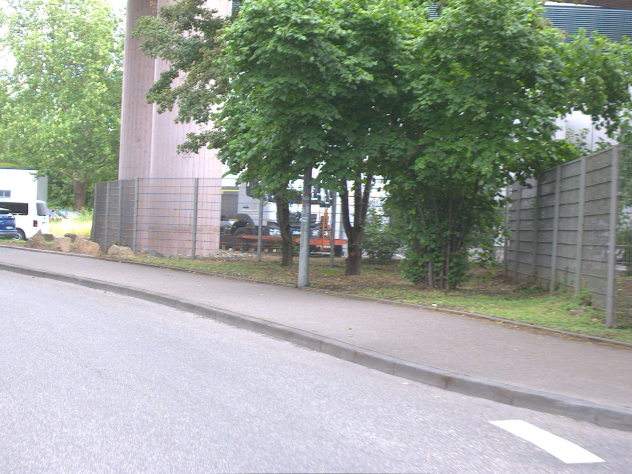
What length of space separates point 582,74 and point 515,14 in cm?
259

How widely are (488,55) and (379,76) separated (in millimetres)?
1783

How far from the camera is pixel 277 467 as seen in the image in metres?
8.07

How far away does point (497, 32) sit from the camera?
19879 mm

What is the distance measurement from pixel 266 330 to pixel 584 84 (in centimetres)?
876

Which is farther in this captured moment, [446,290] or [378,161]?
[446,290]

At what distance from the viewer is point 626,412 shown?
9505 millimetres

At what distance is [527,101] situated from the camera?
20486 millimetres

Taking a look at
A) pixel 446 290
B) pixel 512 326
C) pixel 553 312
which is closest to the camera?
pixel 512 326

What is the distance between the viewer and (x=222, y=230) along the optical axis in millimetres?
37107

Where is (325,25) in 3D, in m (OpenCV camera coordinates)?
(0.13, -3.07, 19.76)

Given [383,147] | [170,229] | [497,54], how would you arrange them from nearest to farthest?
[497,54], [383,147], [170,229]

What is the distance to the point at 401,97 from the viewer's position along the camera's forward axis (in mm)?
21420

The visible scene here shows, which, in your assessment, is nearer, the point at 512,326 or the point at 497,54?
the point at 512,326

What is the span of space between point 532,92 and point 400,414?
11.1m

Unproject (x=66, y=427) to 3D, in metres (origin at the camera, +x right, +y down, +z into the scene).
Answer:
(-1.74, 1.31, 9.42)

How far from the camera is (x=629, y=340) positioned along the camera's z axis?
14664 mm

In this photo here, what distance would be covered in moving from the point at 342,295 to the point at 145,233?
16536 millimetres

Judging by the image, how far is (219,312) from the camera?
59.7 feet

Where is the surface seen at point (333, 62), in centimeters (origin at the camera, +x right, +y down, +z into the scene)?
(27, -258, 2014)

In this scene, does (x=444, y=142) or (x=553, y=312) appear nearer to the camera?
(x=553, y=312)

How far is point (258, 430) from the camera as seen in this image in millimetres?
9330

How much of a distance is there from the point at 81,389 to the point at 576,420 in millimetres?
4263
